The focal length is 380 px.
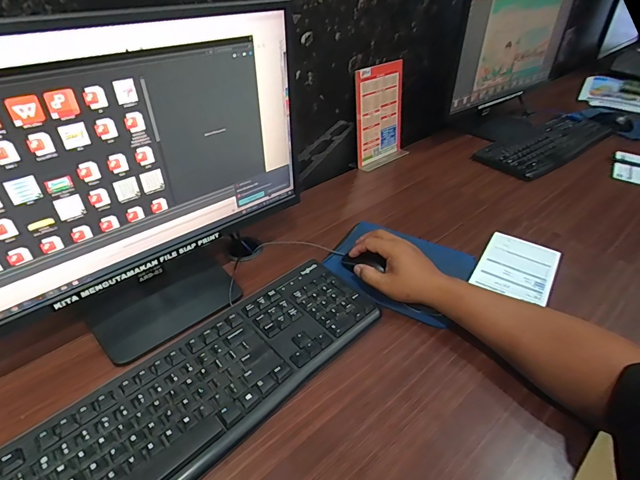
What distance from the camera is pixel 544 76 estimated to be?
1.224m

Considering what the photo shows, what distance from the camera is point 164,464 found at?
0.367 metres

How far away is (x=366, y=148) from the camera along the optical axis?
2.922 feet

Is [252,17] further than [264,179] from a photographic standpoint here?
No

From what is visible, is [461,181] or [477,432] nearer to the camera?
[477,432]

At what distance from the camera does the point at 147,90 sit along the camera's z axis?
0.408m

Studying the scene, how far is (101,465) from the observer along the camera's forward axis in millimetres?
365

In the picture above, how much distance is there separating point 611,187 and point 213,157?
0.824 meters

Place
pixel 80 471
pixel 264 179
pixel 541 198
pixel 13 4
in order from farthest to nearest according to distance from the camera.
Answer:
1. pixel 541 198
2. pixel 264 179
3. pixel 13 4
4. pixel 80 471

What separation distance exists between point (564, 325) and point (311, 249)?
0.375 metres

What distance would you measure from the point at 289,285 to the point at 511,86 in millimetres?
970

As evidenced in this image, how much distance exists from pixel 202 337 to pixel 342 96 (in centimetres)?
56.1

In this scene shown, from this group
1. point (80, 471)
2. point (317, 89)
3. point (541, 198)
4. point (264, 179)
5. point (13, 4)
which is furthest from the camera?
point (541, 198)

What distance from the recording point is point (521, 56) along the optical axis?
3.489 feet

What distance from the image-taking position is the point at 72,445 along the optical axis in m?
0.379

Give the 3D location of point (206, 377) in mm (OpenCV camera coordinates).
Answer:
(-130, 158, 437)

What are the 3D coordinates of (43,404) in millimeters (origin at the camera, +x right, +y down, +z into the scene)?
(-317, 189, 437)

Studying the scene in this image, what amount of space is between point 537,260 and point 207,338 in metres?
0.527

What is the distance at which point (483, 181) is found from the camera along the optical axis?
0.913m

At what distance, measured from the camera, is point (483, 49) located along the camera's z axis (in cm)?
91.9

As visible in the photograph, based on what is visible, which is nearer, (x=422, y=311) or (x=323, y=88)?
(x=422, y=311)

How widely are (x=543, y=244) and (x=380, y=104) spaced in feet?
1.483

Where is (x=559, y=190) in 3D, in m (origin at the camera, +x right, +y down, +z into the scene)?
(0.518, -0.107, 0.824)
